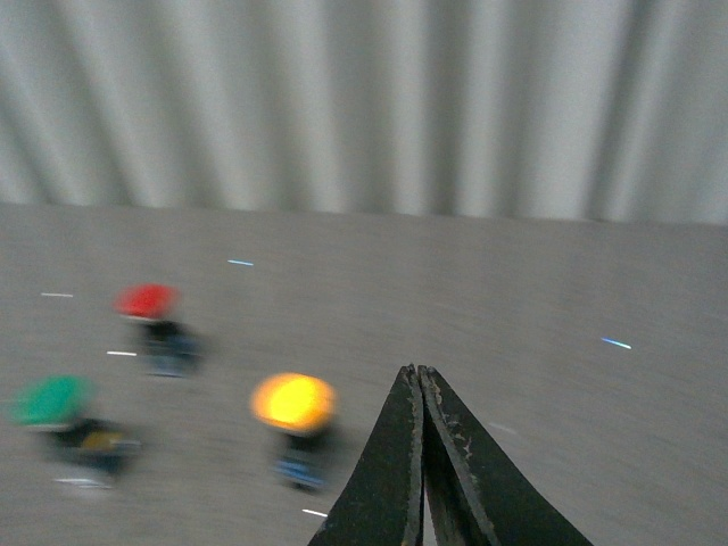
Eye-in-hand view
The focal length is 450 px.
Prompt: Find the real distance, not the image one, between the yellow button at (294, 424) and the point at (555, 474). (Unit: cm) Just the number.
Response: 17.9

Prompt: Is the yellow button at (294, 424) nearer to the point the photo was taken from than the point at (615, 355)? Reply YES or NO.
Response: YES.

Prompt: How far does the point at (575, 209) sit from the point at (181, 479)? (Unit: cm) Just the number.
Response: 53.5

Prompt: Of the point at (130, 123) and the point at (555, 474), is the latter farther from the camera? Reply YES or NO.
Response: NO.

